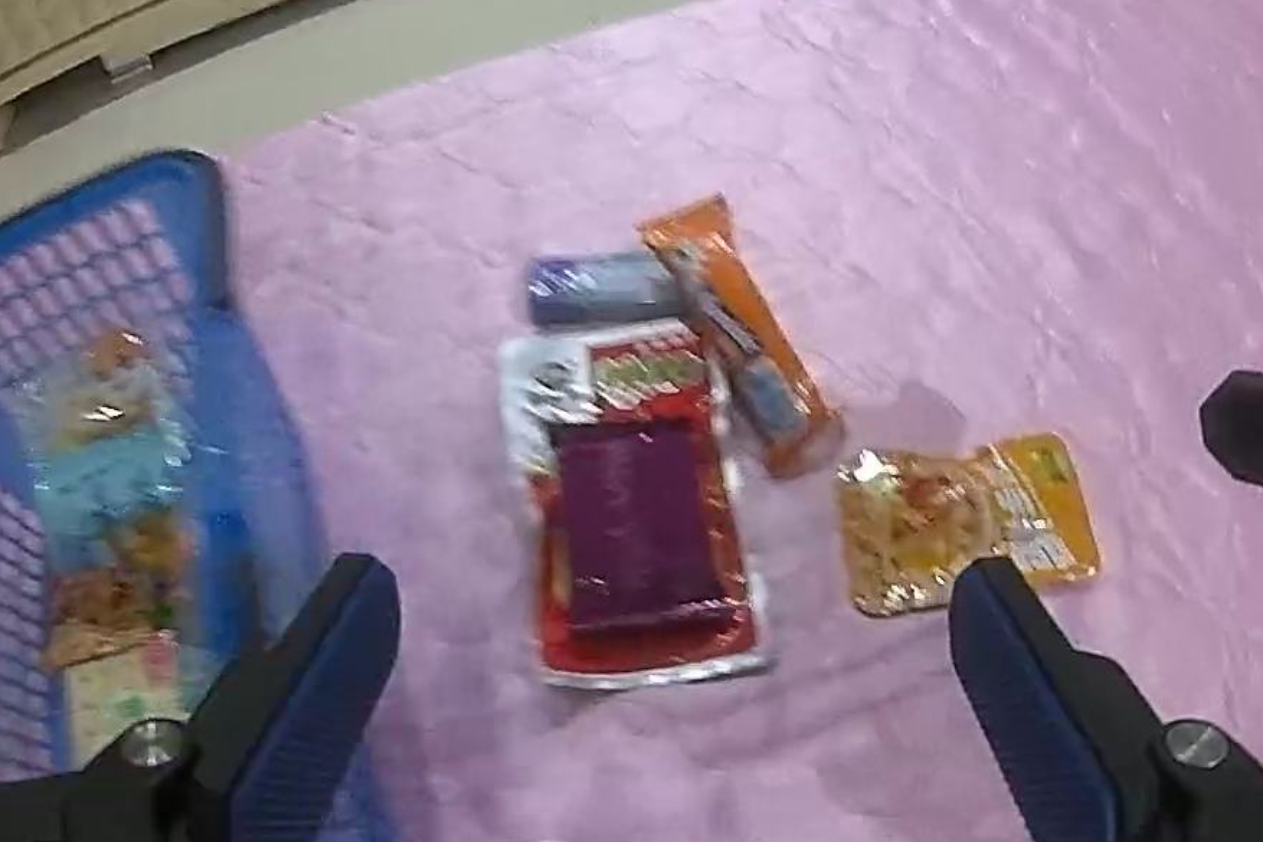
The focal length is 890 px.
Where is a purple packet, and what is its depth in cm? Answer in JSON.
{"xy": [627, 481], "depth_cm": 30.4}
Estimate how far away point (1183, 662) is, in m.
0.249
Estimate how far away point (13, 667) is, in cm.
25.4
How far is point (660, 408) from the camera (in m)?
0.331
